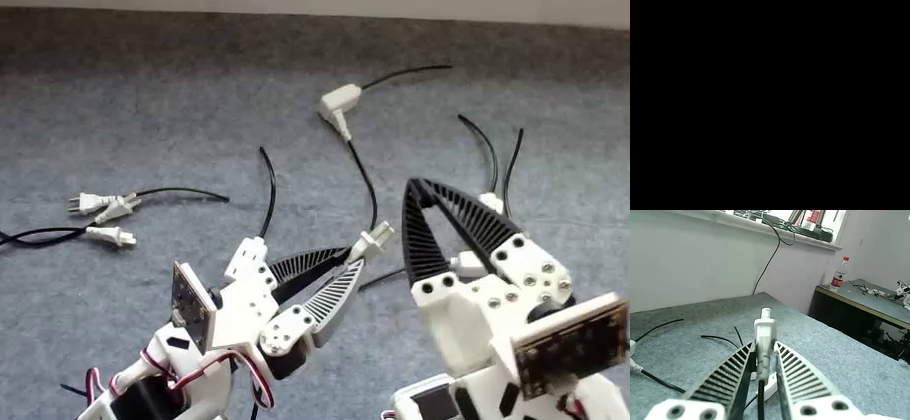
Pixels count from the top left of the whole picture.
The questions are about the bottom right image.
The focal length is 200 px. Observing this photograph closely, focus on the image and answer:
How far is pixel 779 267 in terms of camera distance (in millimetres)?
834

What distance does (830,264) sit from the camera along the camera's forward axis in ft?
4.06

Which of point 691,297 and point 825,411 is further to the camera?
point 691,297

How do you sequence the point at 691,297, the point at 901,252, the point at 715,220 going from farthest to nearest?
1. the point at 901,252
2. the point at 691,297
3. the point at 715,220

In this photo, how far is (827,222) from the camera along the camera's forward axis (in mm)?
1187

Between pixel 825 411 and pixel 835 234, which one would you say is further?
pixel 835 234

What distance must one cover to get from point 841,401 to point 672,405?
0.06m

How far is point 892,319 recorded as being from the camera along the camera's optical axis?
1.02m

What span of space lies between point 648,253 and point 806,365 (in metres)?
0.47

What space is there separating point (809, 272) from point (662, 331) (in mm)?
814

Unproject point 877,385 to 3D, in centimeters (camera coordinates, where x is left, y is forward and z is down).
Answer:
(-24.0, 44.2, 15.7)

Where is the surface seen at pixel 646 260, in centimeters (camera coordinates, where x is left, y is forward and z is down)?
(27.2, 43.5, -12.0)

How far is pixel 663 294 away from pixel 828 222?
3.426 ft

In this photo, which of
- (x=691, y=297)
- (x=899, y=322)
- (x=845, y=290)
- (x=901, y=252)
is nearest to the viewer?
(x=691, y=297)

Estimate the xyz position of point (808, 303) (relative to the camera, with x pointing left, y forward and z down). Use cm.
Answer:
(-24.4, 124.7, -7.6)

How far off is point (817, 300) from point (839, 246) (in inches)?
14.05

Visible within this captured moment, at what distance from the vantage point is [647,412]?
0.27 m

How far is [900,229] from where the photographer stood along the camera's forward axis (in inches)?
68.39

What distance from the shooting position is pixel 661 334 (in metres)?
0.43

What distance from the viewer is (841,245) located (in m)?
1.25

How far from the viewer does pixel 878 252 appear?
1831 mm

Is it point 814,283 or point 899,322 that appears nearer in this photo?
point 899,322

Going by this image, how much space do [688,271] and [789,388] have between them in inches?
20.32
